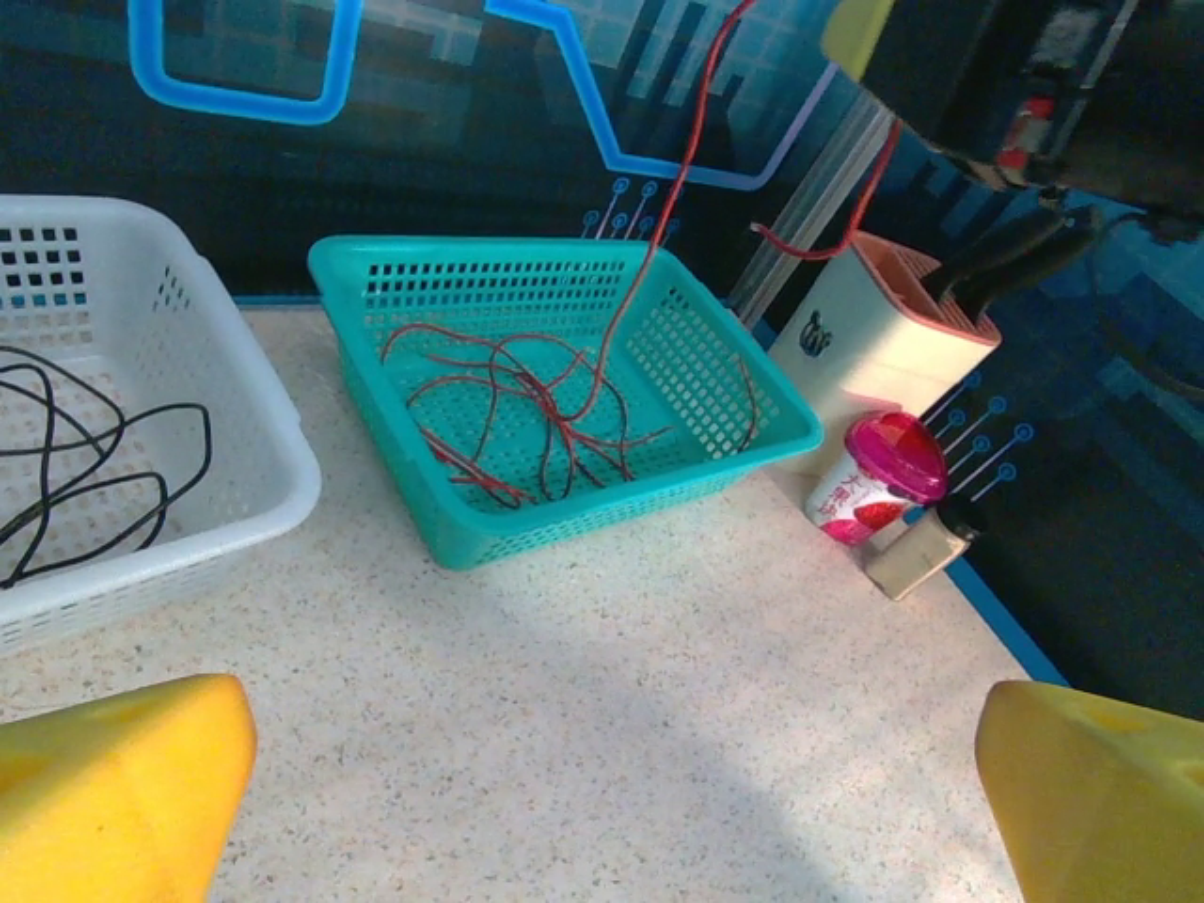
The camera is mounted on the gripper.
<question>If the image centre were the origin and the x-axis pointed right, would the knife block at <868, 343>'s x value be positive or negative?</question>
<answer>positive</answer>
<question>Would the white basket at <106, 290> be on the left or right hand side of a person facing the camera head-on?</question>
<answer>right</answer>
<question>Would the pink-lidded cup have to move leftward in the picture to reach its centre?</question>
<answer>yes</answer>
